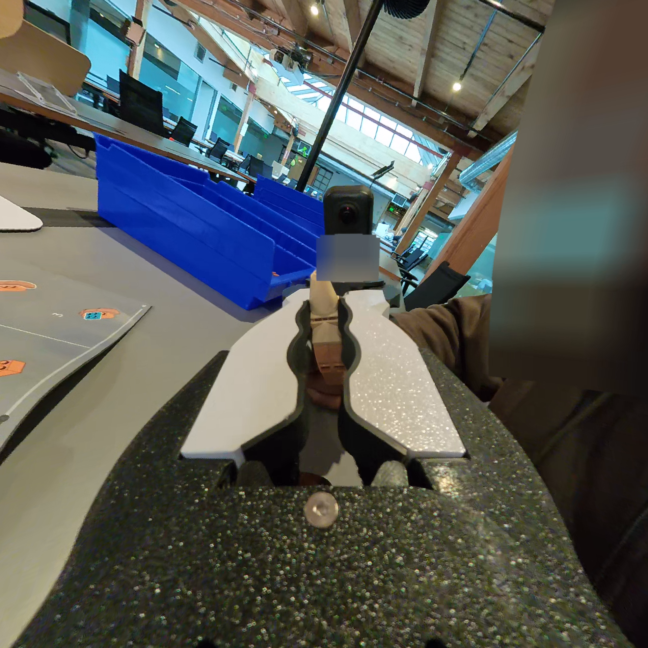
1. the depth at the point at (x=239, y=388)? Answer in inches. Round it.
3
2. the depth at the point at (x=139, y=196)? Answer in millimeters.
350
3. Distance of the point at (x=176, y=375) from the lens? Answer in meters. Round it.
0.22
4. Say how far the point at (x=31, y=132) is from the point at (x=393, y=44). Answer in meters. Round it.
4.70
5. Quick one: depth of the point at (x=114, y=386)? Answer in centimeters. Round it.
19
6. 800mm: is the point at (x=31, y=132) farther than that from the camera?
yes
